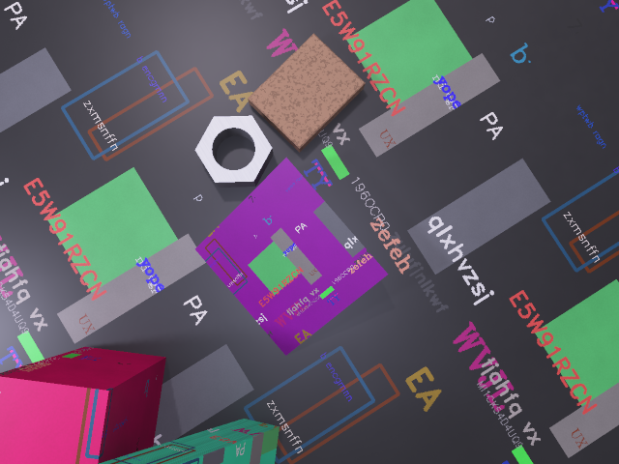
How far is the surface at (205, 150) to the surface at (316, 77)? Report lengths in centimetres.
About 7.9 cm.
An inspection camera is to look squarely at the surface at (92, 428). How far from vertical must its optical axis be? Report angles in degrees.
About 0°.
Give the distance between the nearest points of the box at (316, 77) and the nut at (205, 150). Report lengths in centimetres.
About 0.7 cm.
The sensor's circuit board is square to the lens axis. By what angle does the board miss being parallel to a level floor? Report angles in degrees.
About 4°.
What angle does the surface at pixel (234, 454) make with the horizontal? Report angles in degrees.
About 67°.
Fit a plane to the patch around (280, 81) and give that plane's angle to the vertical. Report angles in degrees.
About 90°.
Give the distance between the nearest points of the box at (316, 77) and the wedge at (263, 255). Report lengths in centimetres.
About 1.3 cm.
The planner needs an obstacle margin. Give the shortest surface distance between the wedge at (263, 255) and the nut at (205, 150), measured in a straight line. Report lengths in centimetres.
About 0.5 cm.
